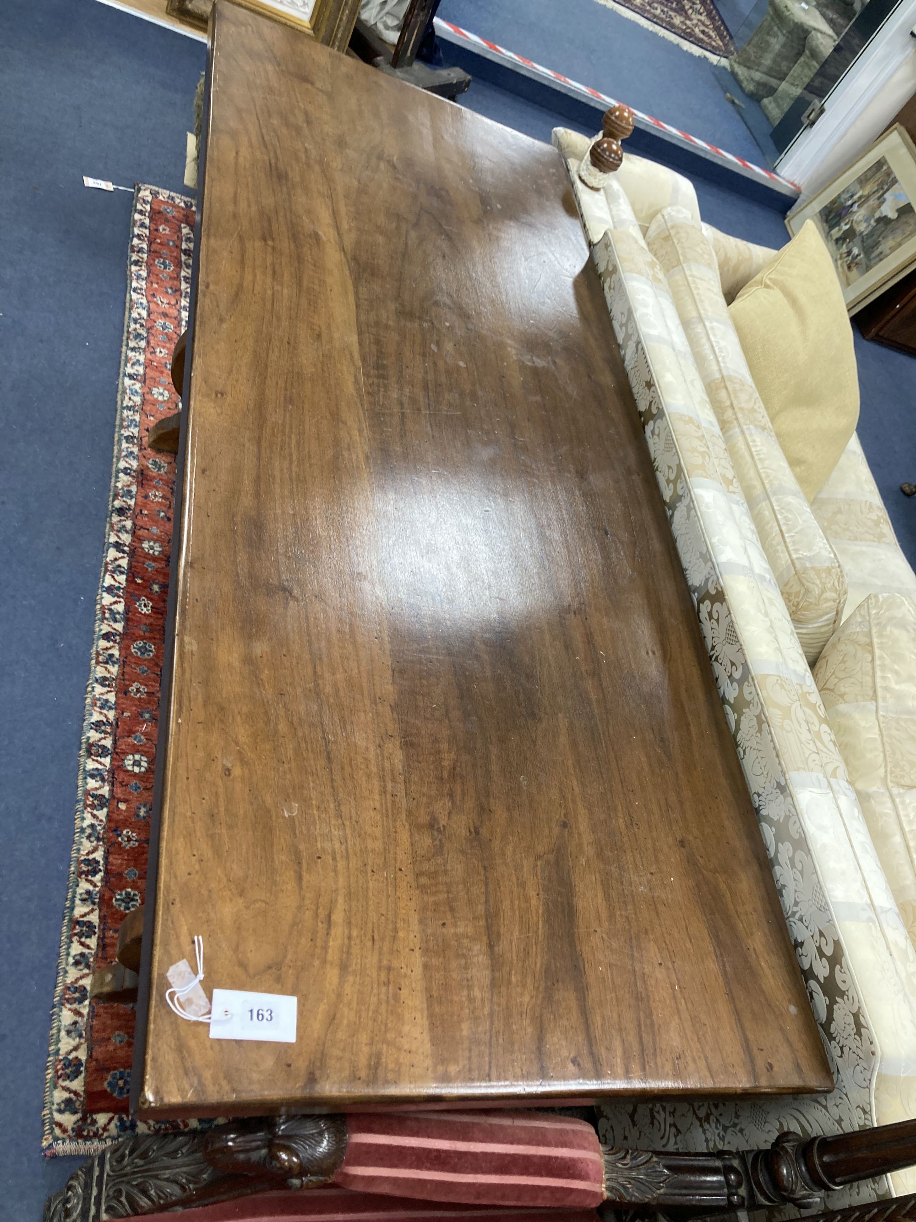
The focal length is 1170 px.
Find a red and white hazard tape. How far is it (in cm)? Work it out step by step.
Pixel: (612, 103)
Endpoints: (436, 22), (798, 191)
Apparent size = sqrt((798 - 436)^2 + (191 - 22)^2) = 400 px
Real size: about 121.8 cm
Depth = focal length * real size / apparent size = 1170 * 121.8 / 400 = 356.3 cm
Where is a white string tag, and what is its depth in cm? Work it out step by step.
Pixel: (230, 1006)
Endpoints: (169, 981), (295, 1032)
Apparent size = sqrt((295 - 169)^2 + (1032 - 981)^2) = 136 px
Real size: about 12.5 cm
Depth = focal length * real size / apparent size = 1170 * 12.5 / 136 = 107.5 cm
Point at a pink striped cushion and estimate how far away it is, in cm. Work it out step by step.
Pixel: (477, 1158)
Endpoints: (347, 1151), (601, 1164)
Apparent size = sqrt((601 - 347)^2 + (1164 - 1151)^2) = 254 px
Real size: about 25.9 cm
Depth = focal length * real size / apparent size = 1170 * 25.9 / 254 = 119.3 cm
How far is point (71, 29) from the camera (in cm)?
259.8
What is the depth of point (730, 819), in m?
1.459
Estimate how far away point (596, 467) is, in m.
1.711
